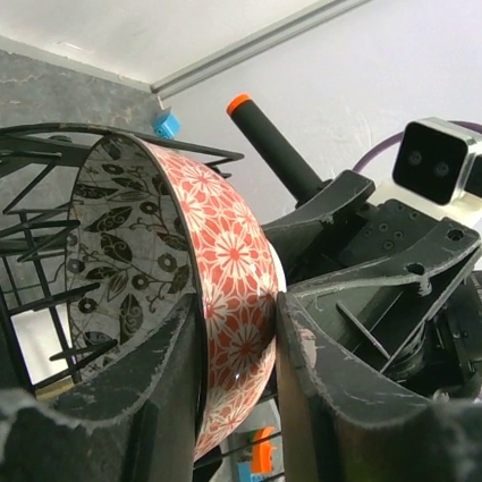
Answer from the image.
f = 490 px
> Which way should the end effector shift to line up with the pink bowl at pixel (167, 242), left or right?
left
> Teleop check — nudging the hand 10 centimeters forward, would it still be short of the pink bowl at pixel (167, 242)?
Nope
